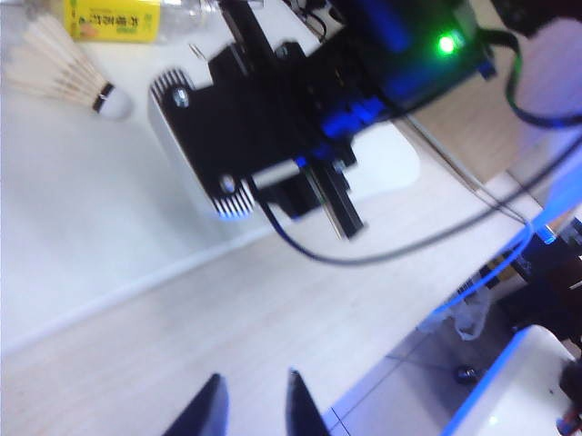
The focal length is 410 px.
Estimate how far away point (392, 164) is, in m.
0.488
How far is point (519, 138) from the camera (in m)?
0.561
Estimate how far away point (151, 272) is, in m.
0.296
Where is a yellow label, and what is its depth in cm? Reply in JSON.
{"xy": [92, 20], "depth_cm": 36.8}
